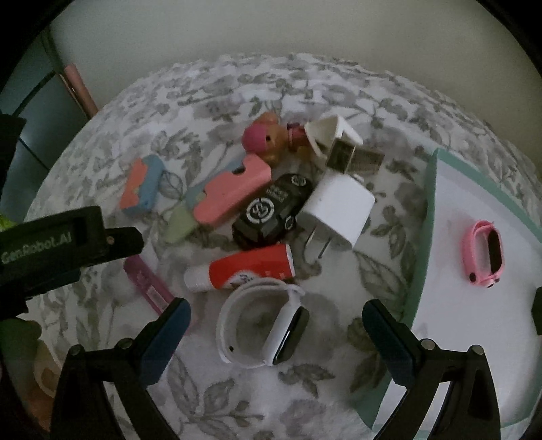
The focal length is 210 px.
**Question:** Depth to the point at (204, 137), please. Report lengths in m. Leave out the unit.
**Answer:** 0.215

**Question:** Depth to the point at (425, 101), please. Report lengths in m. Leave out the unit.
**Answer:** 0.222

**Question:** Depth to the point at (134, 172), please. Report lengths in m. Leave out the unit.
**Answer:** 0.179

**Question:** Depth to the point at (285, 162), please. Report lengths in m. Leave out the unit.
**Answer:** 0.182

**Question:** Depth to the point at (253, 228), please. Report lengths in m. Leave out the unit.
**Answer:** 0.130

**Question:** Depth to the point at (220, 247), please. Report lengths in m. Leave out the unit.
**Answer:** 0.155

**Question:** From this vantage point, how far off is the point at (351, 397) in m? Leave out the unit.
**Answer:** 0.102

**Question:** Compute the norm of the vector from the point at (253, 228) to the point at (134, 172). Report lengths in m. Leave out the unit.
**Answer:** 0.160

